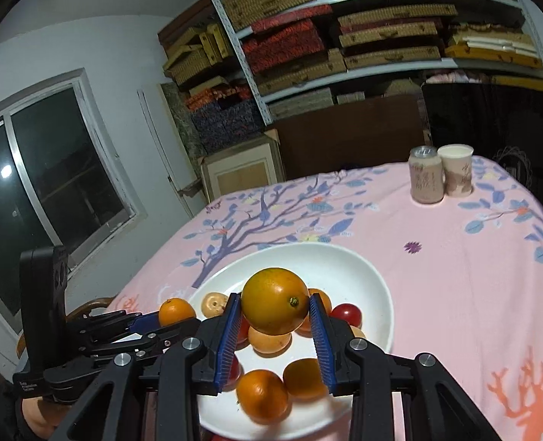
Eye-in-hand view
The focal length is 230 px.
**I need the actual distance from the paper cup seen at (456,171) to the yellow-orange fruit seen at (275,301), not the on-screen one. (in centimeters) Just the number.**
39.4

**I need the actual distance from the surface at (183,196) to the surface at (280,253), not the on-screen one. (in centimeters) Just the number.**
144.7

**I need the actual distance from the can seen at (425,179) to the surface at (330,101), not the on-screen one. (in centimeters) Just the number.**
103.9

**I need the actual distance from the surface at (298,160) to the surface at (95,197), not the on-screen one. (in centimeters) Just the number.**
128.0

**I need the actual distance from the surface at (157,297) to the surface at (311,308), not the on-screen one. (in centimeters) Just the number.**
36.8

